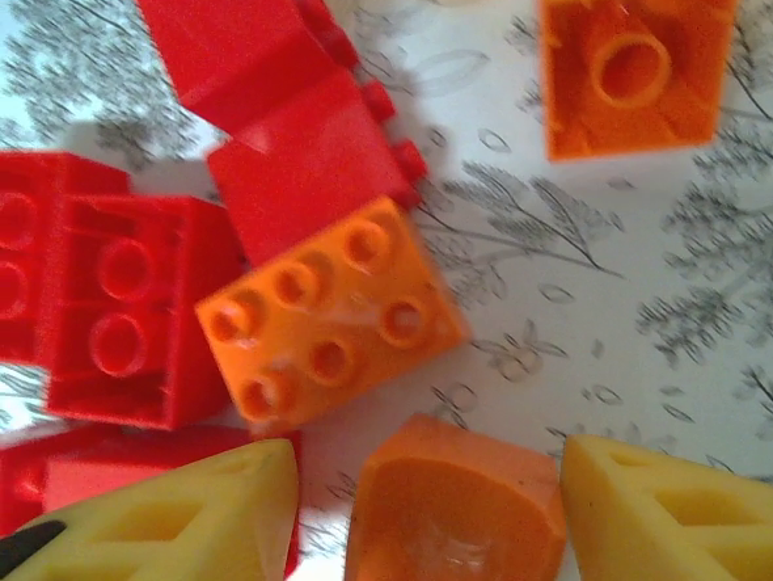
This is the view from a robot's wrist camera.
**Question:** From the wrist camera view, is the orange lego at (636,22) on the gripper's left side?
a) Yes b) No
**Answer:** b) No

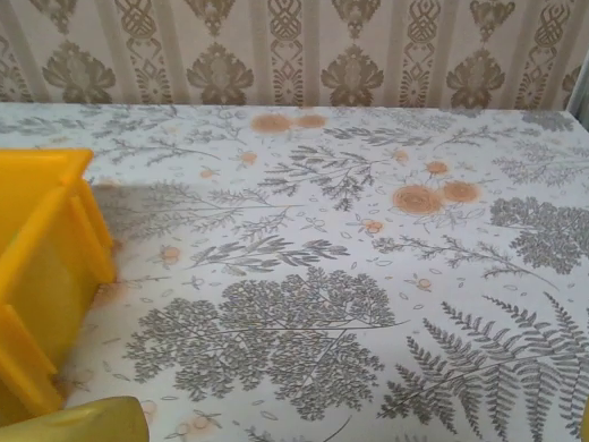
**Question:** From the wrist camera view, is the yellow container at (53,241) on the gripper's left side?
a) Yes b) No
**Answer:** a) Yes

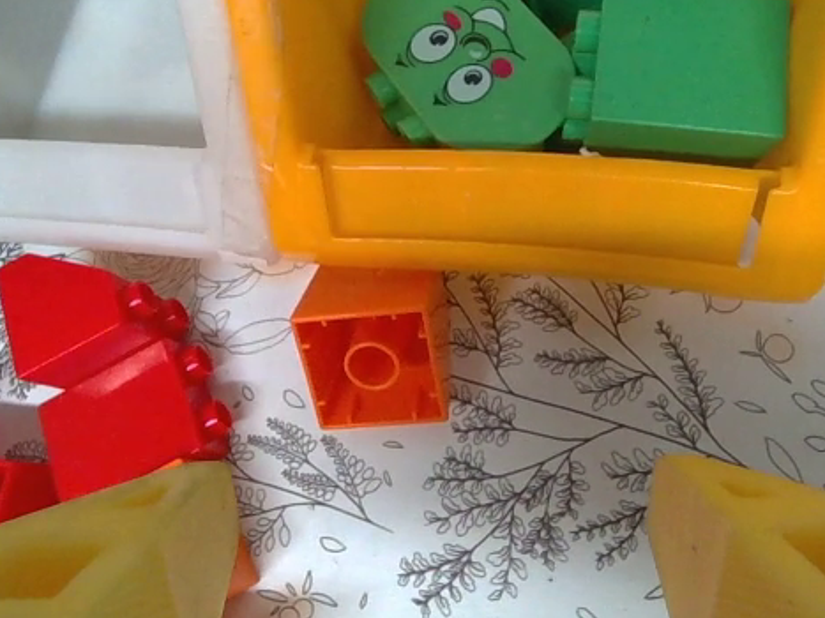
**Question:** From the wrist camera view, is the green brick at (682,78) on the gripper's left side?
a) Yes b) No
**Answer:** b) No

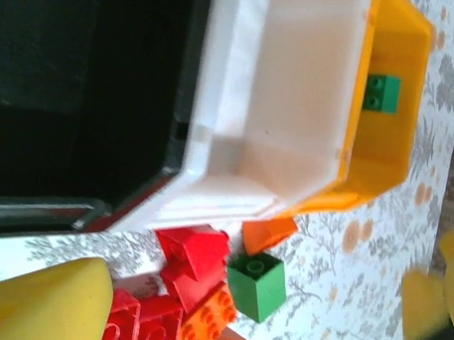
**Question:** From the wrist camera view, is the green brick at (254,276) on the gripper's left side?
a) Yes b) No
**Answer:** a) Yes

